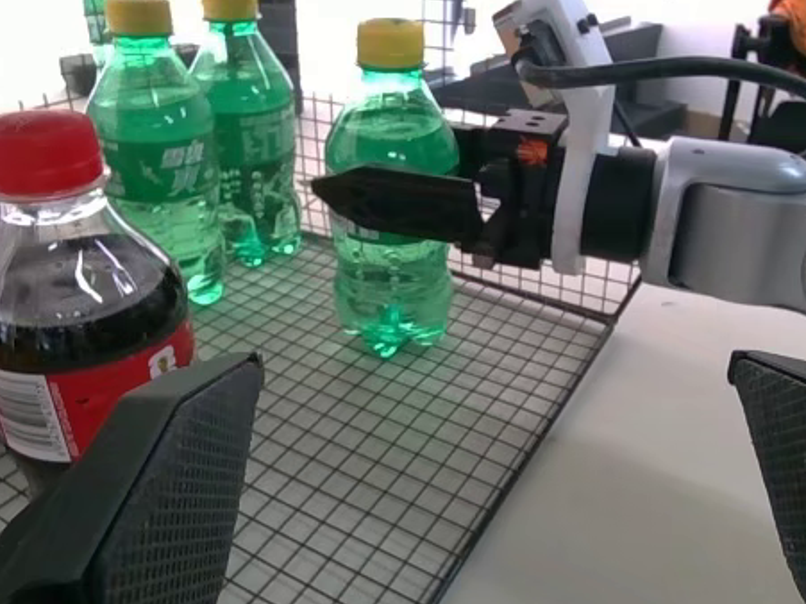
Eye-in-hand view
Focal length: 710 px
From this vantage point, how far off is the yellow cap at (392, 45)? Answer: I'd estimate 28.3 centimetres.
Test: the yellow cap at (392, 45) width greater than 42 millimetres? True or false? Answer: False.
